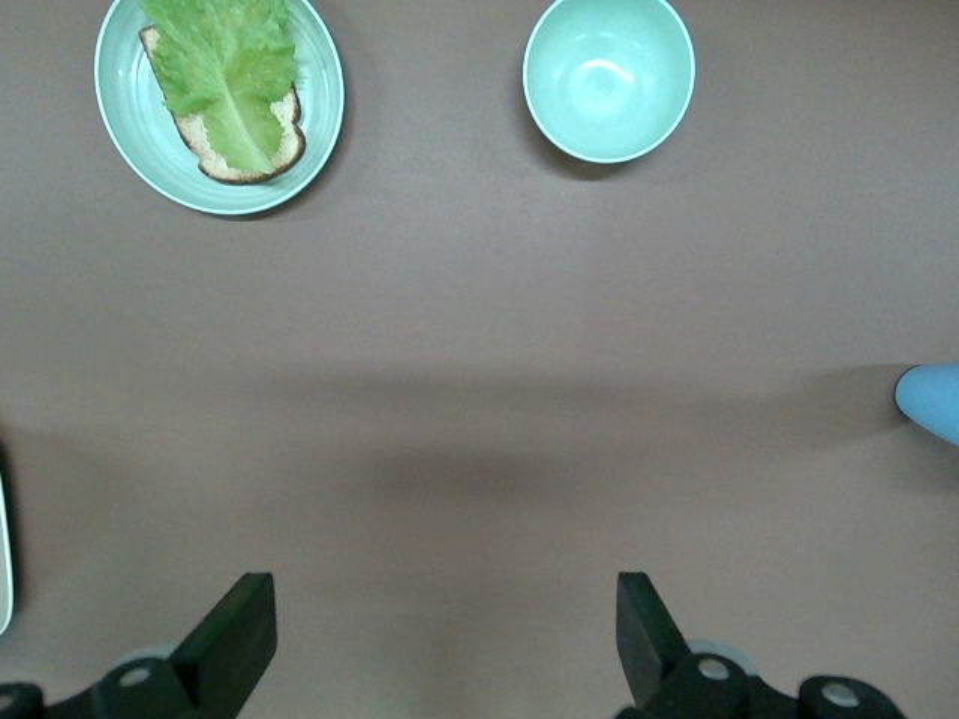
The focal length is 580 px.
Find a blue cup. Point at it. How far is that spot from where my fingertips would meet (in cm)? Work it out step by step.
Where the fingertips would meet: at (447, 585), depth ≈ 16.4 cm
Blue cup: at (932, 402), depth ≈ 50.7 cm
Forward = object depth - fingertip depth = 50.7 - 16.4 = 34.3 cm
Right of the fingertips ≈ 40.6 cm
Down from the fingertips ≈ -3.0 cm
Straight-line distance = √(forward² + right² + down²) = √(34.3² + 40.6² + (-3.0)²) = 53.2 cm
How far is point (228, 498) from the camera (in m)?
0.566
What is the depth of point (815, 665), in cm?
62.2
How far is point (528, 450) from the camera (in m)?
0.566
